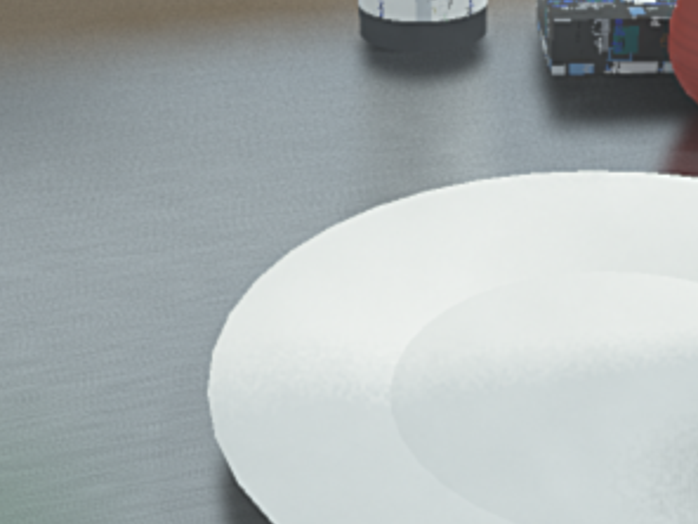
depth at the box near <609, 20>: 58.2 centimeters.
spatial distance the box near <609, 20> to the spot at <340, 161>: 14.6 centimeters.
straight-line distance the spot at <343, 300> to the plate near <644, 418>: 9.9 centimeters.
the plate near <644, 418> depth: 36.6 centimeters.
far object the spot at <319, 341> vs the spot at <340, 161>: The spot at <340, 161>.
